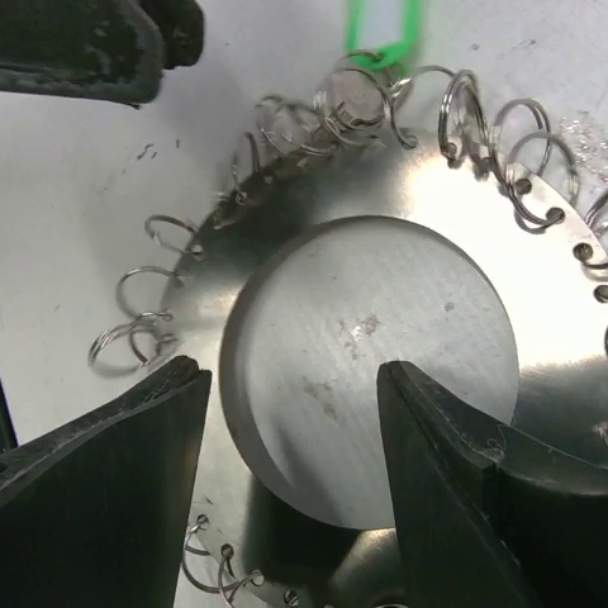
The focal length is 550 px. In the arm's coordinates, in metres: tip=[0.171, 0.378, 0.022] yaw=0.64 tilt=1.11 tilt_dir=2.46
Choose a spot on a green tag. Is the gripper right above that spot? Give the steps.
Green tag: pixel (393, 31)
Where the gripper would land: (319, 373)
Gap right in the picture ≈ 0.027 m
Gap up in the picture ≈ 0.107 m
Picture right, in the arm's axes = (cos(yaw), sin(yaw)) = (cos(0.64), sin(0.64)) = (0.802, 0.597)
Picture up, in the arm's axes = (-sin(yaw), cos(yaw)) = (-0.597, 0.802)
Move = gap right · picture right + gap up · picture up = 0.027 · (0.802, 0.597) + 0.107 · (-0.597, 0.802) = (-0.042, 0.102) m
New position = tip + move = (0.171, 0.378) + (-0.042, 0.102) = (0.129, 0.480) m
Length of the move = √((-0.042)² + 0.102²) = 0.110 m
Lined up (within 0.02 m)? 0.110 ≥ 0.02, so no
